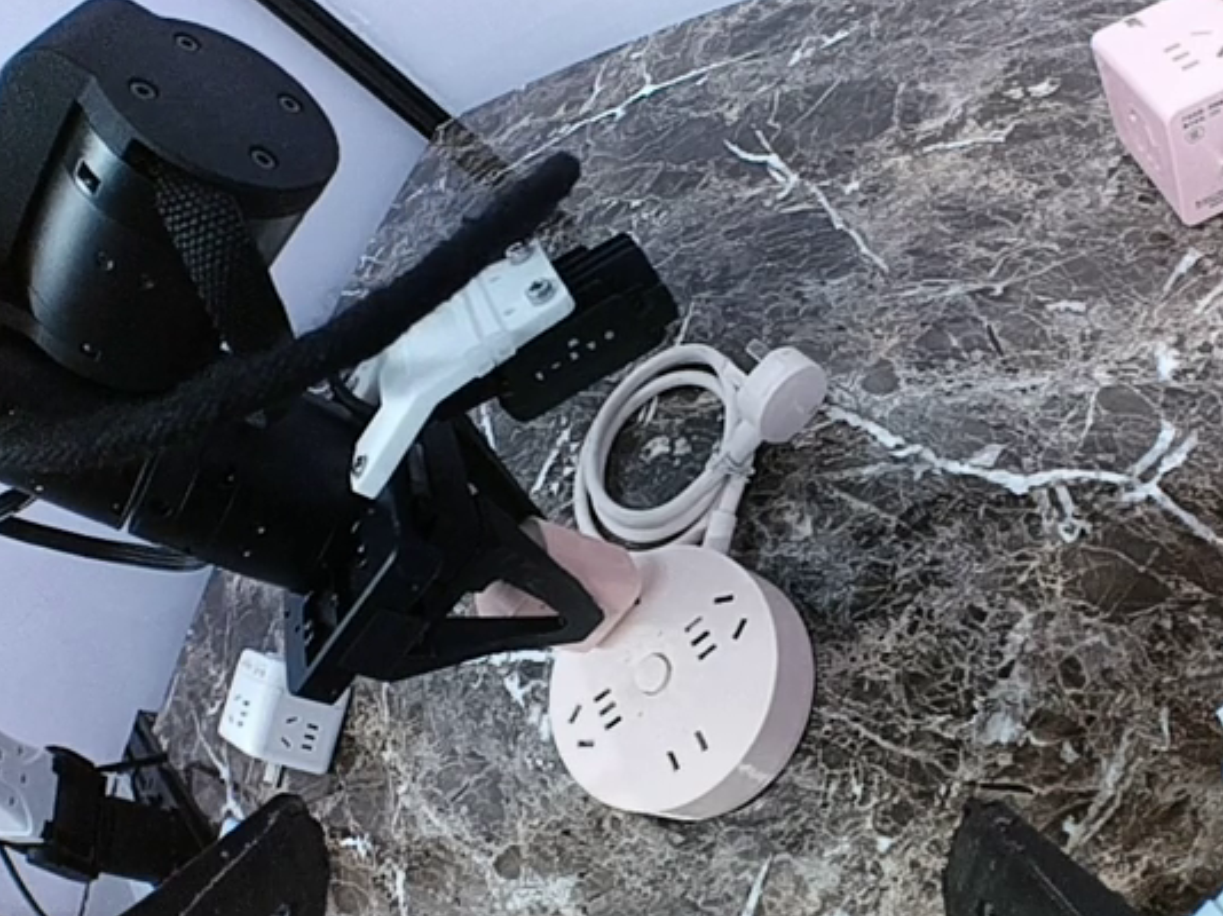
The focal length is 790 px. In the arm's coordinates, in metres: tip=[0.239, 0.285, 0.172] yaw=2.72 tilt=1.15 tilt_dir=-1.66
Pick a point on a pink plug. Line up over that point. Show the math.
Pink plug: at (1198, 83)
Spot straight below the gripper: (960, 866)
Offset right in the image ≈ 0.160 m
Offset up in the image ≈ 0.202 m
Image right, in the arm's axes = (cos(yaw), sin(yaw)) = (cos(2.72), sin(2.72)) = (-0.912, 0.409)
Image up, in the arm's axes = (-sin(yaw), cos(yaw)) = (-0.409, -0.912)
Move = offset right · image right + offset up · image up = 0.160 · (-0.912, 0.409) + 0.202 · (-0.409, -0.912) = (-0.229, -0.119) m
Goal = tip + move = (0.239, 0.285) + (-0.229, -0.119) = (0.010, 0.166) m
Distance to move = √((-0.229)² + (-0.119)²) = 0.258 m
Lined up before moving (within 0.02 m)? 0.258 ≥ 0.02, so no
